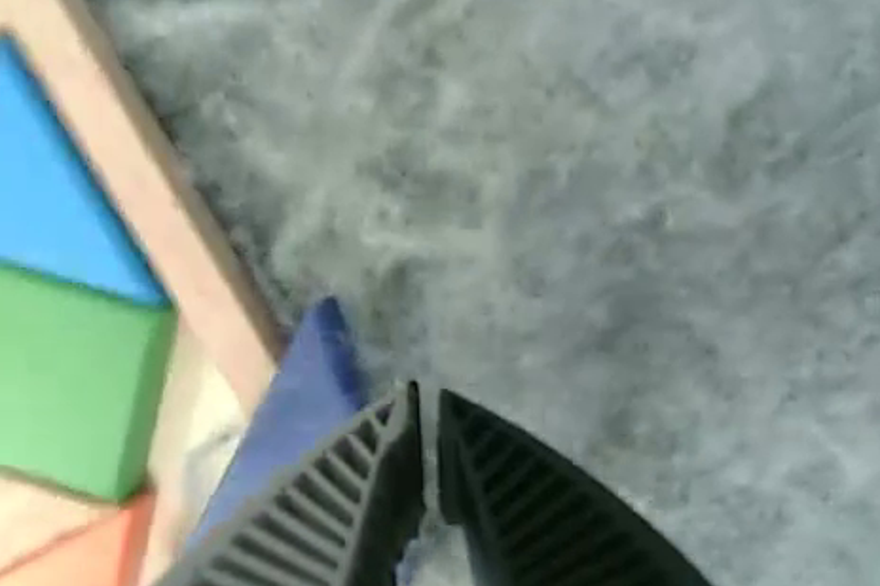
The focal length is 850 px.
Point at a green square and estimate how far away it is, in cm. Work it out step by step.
Pixel: (54, 365)
Opposite edges: (22, 475), (74, 285)
Size in the image = sqrt((74 - 22)^2 + (475 - 285)^2) = 197 px
Real size: about 3.5 cm
Depth = focal length * real size / size in the image = 850 * 3.5 / 197 = 15.1 cm
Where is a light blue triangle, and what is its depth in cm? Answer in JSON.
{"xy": [38, 213], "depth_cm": 13.8}
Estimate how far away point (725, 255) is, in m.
0.135
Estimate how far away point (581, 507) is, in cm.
10.1
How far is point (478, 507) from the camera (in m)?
0.103
